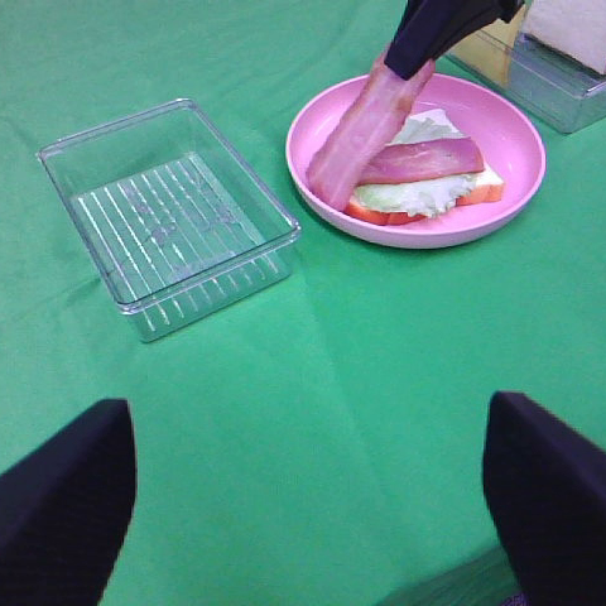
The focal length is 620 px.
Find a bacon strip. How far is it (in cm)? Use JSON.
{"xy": [378, 114], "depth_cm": 45.2}
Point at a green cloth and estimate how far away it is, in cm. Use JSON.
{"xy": [311, 419], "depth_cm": 39.2}
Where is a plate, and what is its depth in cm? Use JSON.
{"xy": [506, 138], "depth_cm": 54.4}
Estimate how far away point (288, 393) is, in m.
0.404
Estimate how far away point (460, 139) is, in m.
0.516
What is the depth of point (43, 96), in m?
0.628
